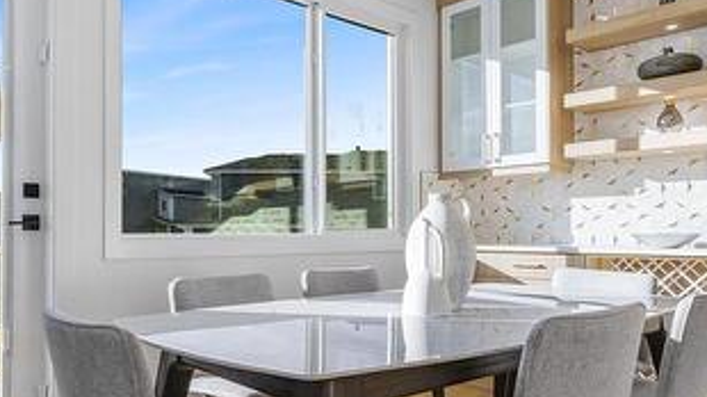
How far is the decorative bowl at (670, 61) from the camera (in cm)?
322.1
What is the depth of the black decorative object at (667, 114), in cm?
339.1
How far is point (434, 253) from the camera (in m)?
1.818
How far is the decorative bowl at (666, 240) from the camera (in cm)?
320.4
